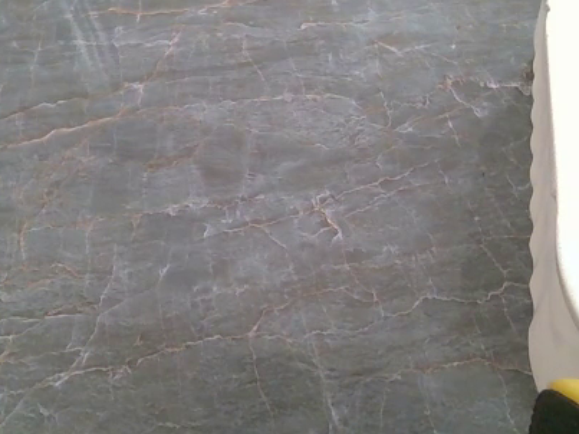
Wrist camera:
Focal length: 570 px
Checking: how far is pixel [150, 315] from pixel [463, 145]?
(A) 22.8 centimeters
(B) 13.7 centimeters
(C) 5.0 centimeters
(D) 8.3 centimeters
(B) 13.7 centimeters
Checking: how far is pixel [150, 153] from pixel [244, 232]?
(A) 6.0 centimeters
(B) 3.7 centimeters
(A) 6.0 centimeters
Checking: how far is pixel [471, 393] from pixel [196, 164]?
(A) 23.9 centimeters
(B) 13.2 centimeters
(B) 13.2 centimeters
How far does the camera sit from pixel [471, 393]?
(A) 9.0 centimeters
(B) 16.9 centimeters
(B) 16.9 centimeters
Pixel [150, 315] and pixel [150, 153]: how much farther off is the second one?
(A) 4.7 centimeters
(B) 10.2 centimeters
(A) 4.7 centimeters
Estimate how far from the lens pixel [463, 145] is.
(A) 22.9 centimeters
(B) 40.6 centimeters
(A) 22.9 centimeters
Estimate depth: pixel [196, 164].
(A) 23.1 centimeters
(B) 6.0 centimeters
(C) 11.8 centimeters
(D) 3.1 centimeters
(A) 23.1 centimeters
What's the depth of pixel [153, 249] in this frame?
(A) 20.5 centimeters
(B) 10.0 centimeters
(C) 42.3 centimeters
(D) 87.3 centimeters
(A) 20.5 centimeters
